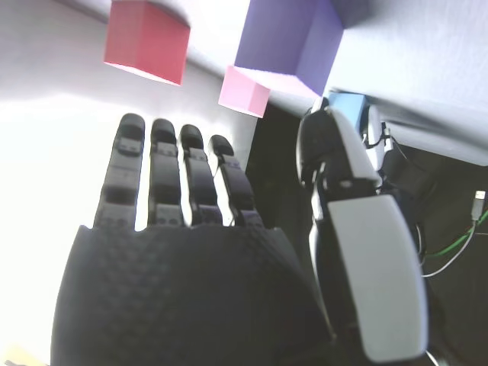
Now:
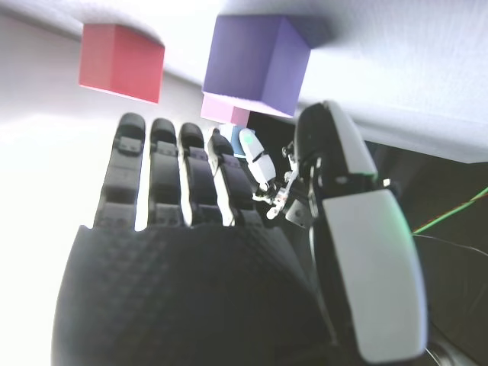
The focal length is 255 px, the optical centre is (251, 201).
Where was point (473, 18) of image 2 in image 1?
out of view
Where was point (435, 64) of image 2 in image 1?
[472, 48]
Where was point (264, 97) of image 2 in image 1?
[298, 72]
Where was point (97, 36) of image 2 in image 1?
[125, 12]
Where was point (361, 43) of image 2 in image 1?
[398, 23]
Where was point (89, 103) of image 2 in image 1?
[109, 84]
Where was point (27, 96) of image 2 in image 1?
[50, 73]
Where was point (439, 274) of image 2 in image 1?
[447, 276]
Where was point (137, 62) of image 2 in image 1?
[163, 41]
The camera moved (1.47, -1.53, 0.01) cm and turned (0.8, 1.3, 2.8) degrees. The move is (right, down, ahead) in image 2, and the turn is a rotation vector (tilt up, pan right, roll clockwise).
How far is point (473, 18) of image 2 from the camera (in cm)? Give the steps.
Same point in image 1: out of view, so can't triangulate
Estimated depth ≈ 11.5 cm
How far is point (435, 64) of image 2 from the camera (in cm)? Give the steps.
Same point in image 1: (472, 48)
Lens distortion: too large to triangulate
Estimated depth ≈ 17.3 cm
